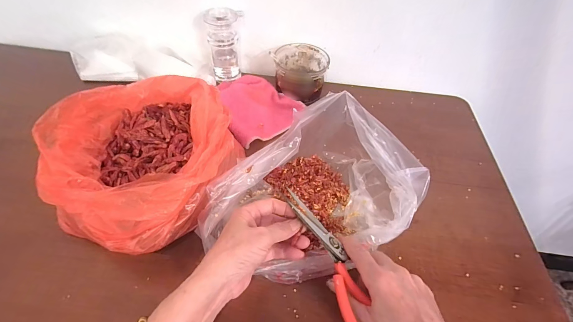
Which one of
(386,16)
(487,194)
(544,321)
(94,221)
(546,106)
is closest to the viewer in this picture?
(94,221)

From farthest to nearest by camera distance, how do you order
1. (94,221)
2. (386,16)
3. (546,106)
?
(546,106) > (386,16) > (94,221)

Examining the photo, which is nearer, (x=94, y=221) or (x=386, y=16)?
(x=94, y=221)

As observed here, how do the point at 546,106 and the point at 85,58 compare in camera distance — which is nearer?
the point at 85,58

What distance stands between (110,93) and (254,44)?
29.8cm

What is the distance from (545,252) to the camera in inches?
44.07

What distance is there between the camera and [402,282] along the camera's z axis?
0.266 m

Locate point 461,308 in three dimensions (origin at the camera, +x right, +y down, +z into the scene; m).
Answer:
(0.207, 0.175, 0.341)

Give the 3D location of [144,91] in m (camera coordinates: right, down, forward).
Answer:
(-0.208, -0.101, 0.419)

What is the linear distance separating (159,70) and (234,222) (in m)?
0.417

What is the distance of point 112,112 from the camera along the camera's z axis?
1.403 ft

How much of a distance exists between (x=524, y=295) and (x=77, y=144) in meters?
0.597

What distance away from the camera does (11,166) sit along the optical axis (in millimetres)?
438

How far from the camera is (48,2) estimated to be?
679 millimetres

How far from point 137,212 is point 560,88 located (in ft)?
4.447

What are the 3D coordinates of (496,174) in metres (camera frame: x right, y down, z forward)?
(0.353, 0.022, 0.482)

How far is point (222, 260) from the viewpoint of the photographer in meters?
0.262

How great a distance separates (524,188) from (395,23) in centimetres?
97.6

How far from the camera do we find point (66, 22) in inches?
28.48

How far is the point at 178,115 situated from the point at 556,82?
1.280 metres

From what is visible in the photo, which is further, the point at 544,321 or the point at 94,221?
the point at 544,321

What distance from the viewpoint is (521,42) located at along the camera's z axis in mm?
1115

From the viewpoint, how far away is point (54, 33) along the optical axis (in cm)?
70.5
